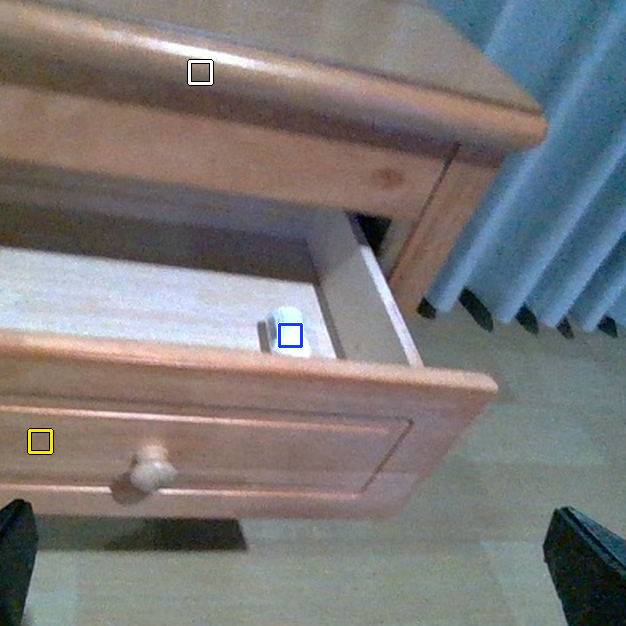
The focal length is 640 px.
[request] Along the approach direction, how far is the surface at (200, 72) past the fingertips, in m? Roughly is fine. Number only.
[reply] 0.31
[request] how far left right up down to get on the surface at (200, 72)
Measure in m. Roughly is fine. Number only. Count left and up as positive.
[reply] [0.02, 0.05]
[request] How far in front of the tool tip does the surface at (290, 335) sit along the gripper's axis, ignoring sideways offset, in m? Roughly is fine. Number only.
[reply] 0.33
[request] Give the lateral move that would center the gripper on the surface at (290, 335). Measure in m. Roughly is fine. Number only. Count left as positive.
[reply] -0.03
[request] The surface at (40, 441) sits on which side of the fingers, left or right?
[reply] left
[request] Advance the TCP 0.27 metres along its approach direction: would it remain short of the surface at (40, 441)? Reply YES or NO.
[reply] NO
